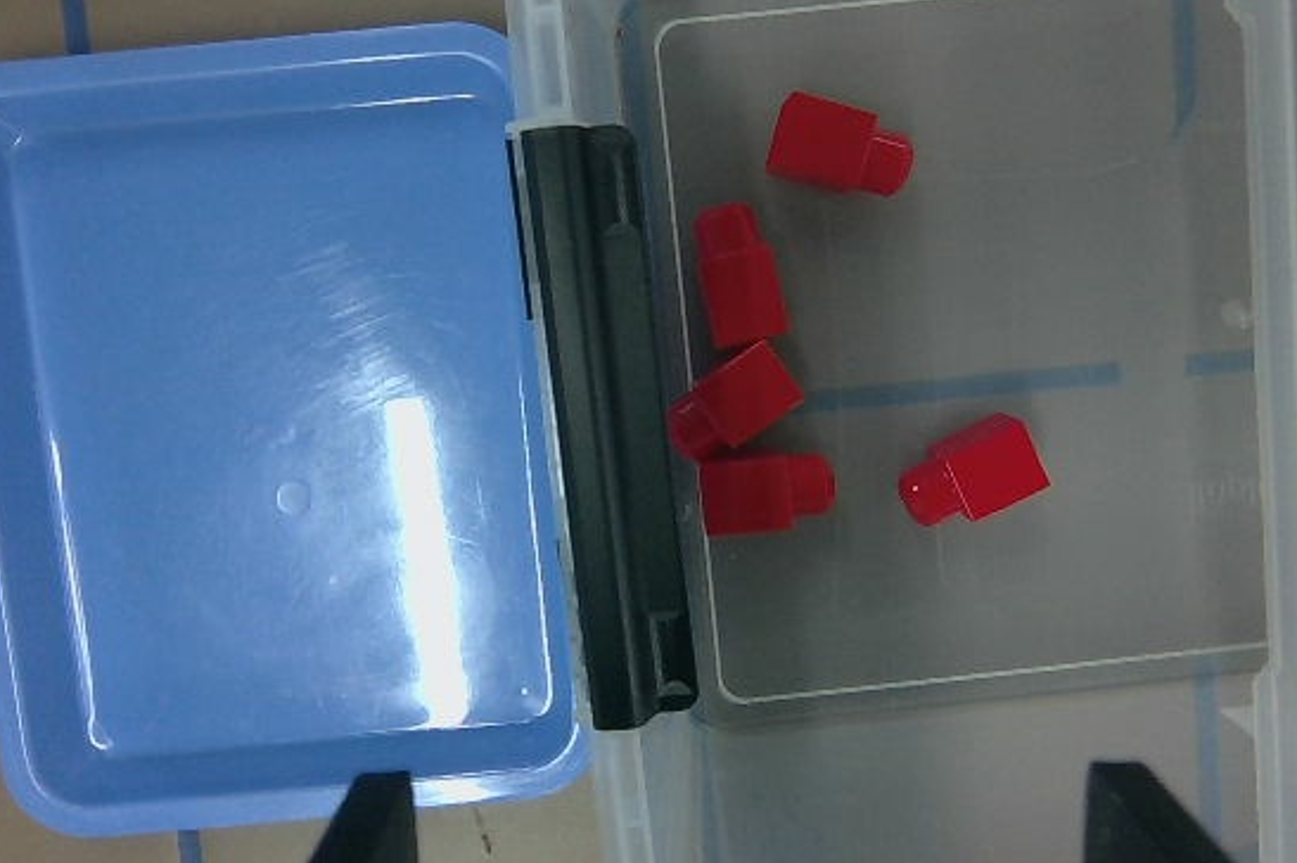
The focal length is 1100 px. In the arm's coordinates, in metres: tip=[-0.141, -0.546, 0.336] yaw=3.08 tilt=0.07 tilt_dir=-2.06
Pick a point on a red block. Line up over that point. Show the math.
Red block: at (980, 468)
Where the gripper would land: (689, 555)
Gap right in the image: about 0.129 m
Gap up in the image: about 0.009 m
Image right, in the arm's axes = (cos(yaw), sin(yaw)) = (cos(3.08), sin(3.08)) = (-0.998, 0.062)
Image up, in the arm's axes = (-sin(yaw), cos(yaw)) = (-0.062, -0.998)
Move = gap right * image right + gap up * image up = 0.129 * (-0.998, 0.062) + 0.009 * (-0.062, -0.998) = (-0.129, -0.001) m
Target = tip + move = (-0.141, -0.546) + (-0.129, -0.001) = (-0.270, -0.547) m
Length of the move = sqrt((-0.129)^2 + (-0.001)^2) = 0.129 m
Lined up before moving (within 0.02 m)? 0.129 >= 0.02, so no
